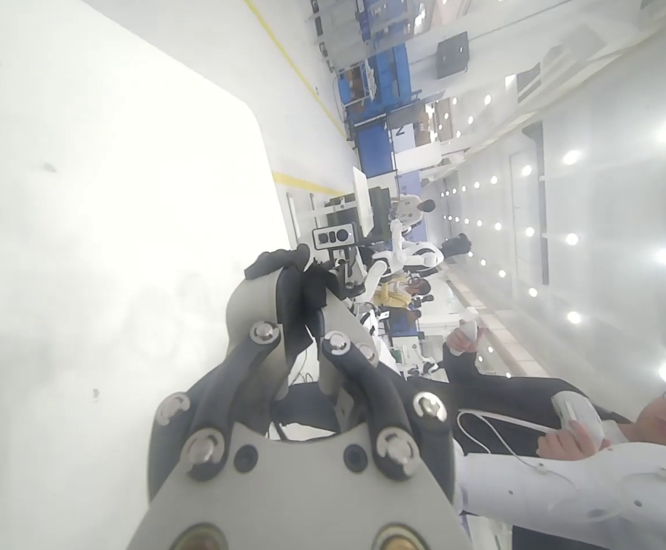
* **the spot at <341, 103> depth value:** 5.08 meters
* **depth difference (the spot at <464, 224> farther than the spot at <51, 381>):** 6.60 meters
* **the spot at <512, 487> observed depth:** 0.40 meters
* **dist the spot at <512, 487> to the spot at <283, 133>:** 2.75 meters
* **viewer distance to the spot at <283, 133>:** 2.44 meters
